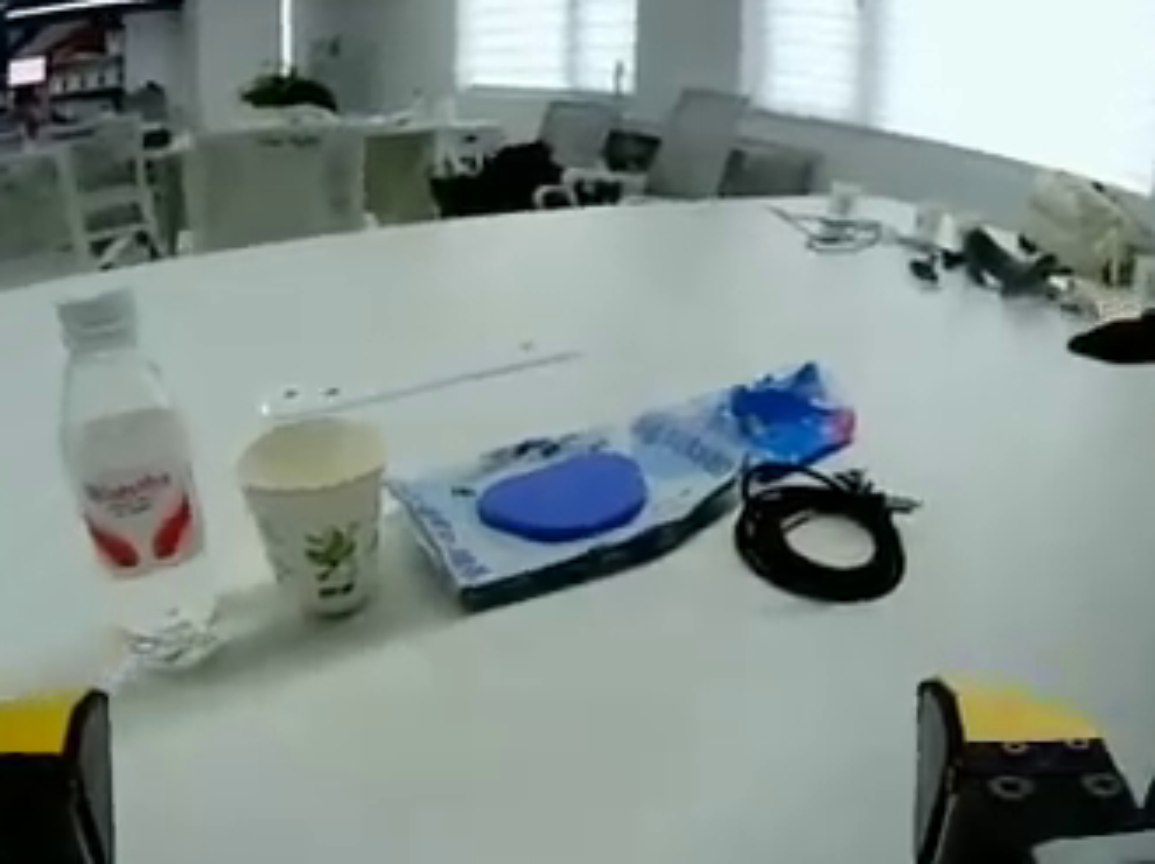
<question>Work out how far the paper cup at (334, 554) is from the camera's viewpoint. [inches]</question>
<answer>13.2 inches</answer>
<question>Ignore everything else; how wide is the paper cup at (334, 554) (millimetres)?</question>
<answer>57 millimetres</answer>
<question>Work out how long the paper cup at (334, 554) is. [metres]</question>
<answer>0.097 metres</answer>
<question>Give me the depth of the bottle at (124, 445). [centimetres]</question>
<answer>26.5 centimetres</answer>
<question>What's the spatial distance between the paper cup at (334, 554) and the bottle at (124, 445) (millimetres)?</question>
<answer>114 millimetres</answer>
